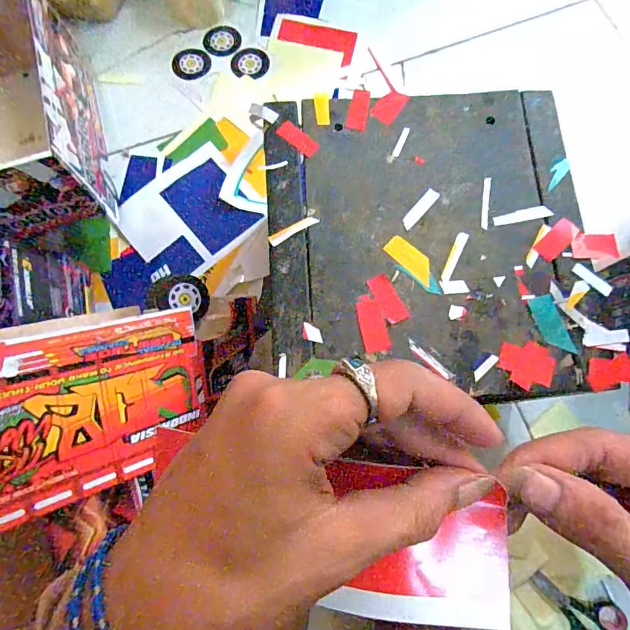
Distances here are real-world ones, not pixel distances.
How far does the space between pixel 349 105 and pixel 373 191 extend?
0.288 ft

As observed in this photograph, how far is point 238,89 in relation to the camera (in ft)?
2.07

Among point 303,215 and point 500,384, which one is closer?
point 500,384

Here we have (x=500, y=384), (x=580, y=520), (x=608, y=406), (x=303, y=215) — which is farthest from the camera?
(x=608, y=406)

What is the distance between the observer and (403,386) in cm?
14.8

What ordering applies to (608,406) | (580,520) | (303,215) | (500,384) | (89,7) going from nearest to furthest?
(580,520) < (500,384) < (303,215) < (608,406) < (89,7)

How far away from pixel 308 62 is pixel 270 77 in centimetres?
6.0

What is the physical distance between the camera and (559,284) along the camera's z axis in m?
0.36

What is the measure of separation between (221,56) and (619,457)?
68.7 centimetres

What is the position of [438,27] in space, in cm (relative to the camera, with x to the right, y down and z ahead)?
(18.5, -43.3, 65.9)

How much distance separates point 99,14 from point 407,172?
1.777 feet

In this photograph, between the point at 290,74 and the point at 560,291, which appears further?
the point at 290,74

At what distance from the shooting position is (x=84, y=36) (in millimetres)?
623

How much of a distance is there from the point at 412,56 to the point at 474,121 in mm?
327

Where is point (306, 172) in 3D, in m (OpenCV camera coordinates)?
(-0.008, -0.125, 0.384)

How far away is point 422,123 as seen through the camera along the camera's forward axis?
0.40 m

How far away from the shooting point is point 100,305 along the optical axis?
539 millimetres

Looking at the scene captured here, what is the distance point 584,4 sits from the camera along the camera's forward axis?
2.177 feet

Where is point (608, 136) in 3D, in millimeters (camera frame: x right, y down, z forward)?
(401, -244, 601)

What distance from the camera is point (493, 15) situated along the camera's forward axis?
66.3 cm

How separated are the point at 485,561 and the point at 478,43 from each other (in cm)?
71.9

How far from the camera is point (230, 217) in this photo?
58.6cm

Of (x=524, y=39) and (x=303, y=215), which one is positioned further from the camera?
(x=524, y=39)
